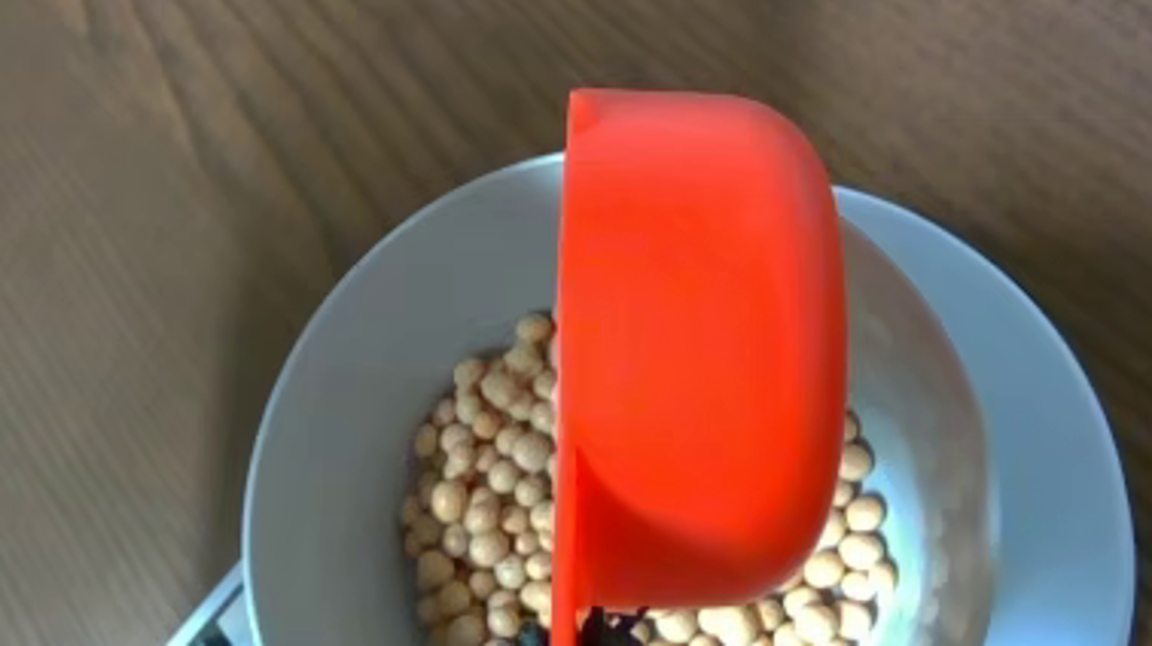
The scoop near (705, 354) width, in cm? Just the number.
2.7
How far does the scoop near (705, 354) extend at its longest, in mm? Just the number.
54
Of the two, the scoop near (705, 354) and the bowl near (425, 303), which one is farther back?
bowl
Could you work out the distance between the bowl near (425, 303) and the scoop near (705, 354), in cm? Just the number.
10.3
